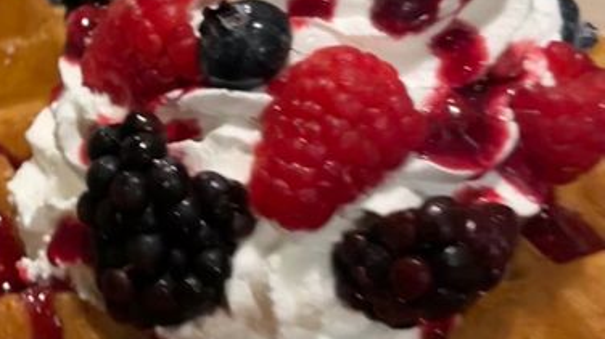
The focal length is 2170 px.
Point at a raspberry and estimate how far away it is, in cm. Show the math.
Position in the image: (330, 135)
Opposite edges: (267, 217), (385, 60)
Size in the image = √((385 − 267)² + (217 − 60)²) = 196 px
True size ≈ 2.9 cm
Depth = focal length × true size ÷ size in the image = 2170 × 2.9 ÷ 196 = 32.1 cm
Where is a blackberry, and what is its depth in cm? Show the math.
Position in the image: (158, 225)
Opposite edges: (123, 121), (190, 317)
Size in the image = √((190 − 123)² + (317 − 121)²) = 207 px
True size ≈ 3.1 cm
Depth = focal length × true size ÷ size in the image = 2170 × 3.1 ÷ 207 = 32.5 cm
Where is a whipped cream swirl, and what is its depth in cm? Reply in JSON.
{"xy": [364, 0], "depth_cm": 34.3}
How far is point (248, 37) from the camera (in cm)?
33.0
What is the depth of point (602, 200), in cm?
36.4
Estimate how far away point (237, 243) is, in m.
0.330
